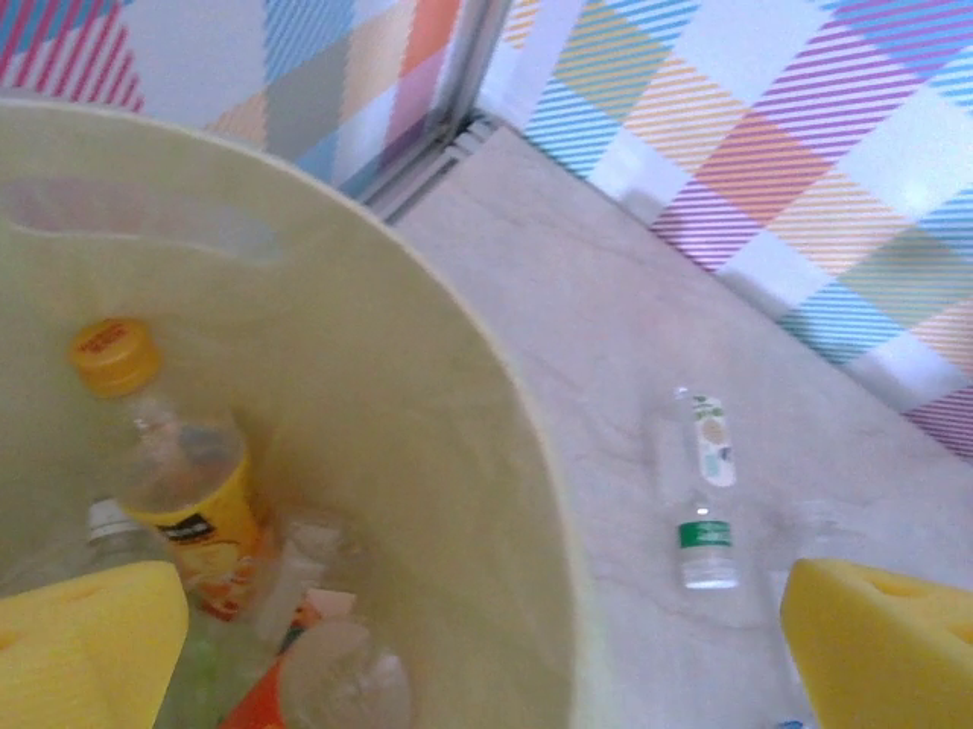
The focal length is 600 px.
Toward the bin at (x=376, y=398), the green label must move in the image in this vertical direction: up.
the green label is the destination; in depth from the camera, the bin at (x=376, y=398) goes farther
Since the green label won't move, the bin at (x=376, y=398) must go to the right in the image to meet it.
